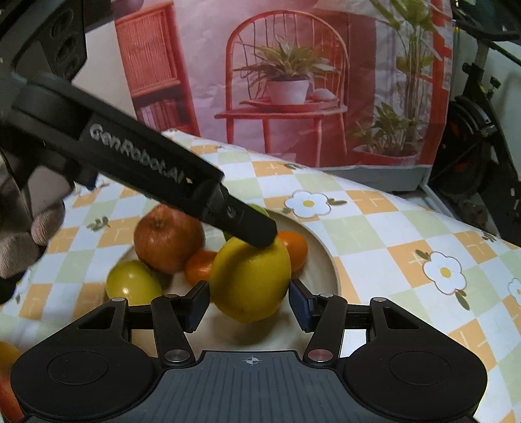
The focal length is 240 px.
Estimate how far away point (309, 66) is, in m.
0.64
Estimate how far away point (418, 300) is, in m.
0.17
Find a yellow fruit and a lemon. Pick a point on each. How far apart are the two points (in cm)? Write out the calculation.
Yellow fruit: pixel (131, 281), depth ≈ 16.6 cm
Lemon: pixel (248, 281), depth ≈ 12.5 cm
Gap in the image plane ≈ 9.0 cm
Depth gap = 16.6 − 12.5 = 4.1 cm
Straight-line distance = √(gap in the image plane² + depth gap²) = √(9.0² + 4.1²) = 9.9 cm
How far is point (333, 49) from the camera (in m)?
0.60
